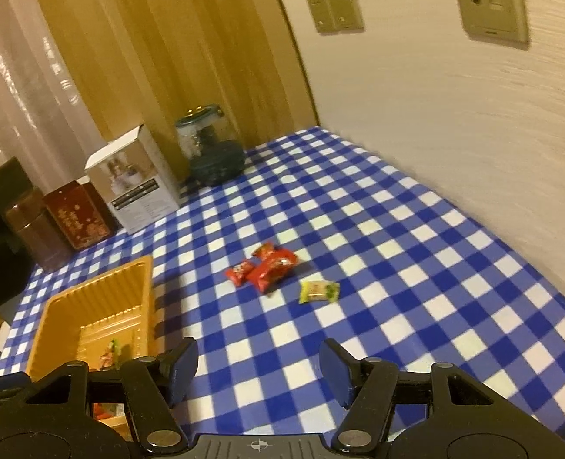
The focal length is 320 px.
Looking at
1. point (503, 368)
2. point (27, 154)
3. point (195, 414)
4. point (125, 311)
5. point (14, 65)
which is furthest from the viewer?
point (27, 154)

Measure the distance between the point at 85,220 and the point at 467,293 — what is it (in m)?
0.74

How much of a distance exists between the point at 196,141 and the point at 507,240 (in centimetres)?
58.6

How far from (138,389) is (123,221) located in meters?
0.67

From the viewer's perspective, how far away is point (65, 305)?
0.44 metres

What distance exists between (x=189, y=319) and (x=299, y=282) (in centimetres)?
15.5

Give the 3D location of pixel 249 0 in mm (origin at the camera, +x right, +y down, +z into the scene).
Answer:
(-64, -545, 627)

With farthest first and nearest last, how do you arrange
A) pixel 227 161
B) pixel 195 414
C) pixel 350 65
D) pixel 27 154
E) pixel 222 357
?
pixel 27 154 → pixel 227 161 → pixel 350 65 → pixel 222 357 → pixel 195 414

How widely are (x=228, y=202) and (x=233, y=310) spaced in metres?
0.29

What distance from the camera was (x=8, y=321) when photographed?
847mm

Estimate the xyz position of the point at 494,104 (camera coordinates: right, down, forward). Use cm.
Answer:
(23.6, -14.5, 28.7)

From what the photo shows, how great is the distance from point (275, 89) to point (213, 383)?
681 millimetres

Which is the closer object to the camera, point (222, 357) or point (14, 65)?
point (222, 357)

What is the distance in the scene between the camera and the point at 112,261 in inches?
23.78

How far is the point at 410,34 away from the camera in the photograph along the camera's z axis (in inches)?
14.05

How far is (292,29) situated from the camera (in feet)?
2.27

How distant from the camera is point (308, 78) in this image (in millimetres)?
764

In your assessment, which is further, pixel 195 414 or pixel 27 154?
pixel 27 154

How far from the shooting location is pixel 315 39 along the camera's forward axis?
616 millimetres

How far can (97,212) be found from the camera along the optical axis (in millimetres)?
652

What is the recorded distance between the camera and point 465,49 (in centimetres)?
28.5

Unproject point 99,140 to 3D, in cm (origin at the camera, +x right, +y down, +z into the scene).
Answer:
(-90.0, -47.5, 141.0)

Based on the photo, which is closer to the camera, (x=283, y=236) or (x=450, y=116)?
(x=450, y=116)
